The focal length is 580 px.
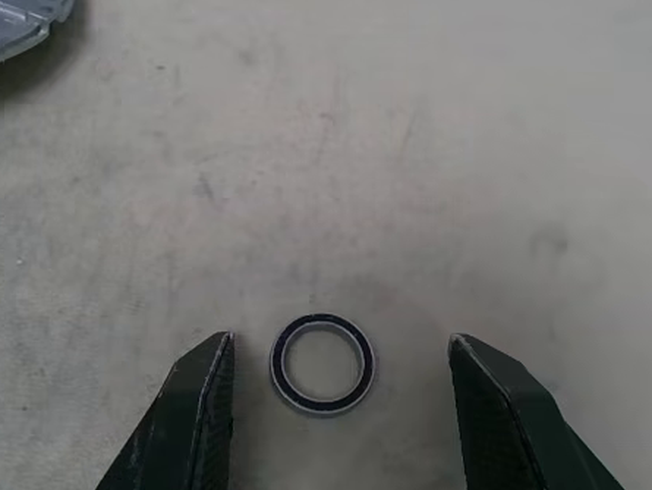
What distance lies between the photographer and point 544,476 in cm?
6.9

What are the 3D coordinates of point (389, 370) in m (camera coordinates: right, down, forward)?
(0.012, 0.024, 0.113)

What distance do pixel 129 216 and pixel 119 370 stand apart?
0.034 m

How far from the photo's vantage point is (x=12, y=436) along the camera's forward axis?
0.090m

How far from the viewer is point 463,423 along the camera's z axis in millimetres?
92

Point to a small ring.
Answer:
(323, 364)

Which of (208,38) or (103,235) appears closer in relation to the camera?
(103,235)

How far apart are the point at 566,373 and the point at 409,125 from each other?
70 millimetres

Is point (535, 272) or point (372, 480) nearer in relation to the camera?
point (372, 480)

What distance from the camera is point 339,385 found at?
0.109 meters

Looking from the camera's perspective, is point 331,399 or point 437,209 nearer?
point 331,399

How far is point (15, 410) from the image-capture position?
92mm

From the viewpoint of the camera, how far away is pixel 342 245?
0.416 ft

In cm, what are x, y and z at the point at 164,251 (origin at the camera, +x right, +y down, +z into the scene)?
(-3.3, 0.1, 11.6)

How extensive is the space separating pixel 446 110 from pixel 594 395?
7.8 cm

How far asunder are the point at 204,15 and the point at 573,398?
0.429 feet

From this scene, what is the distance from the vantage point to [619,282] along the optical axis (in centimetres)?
13.7

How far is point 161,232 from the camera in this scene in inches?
4.66
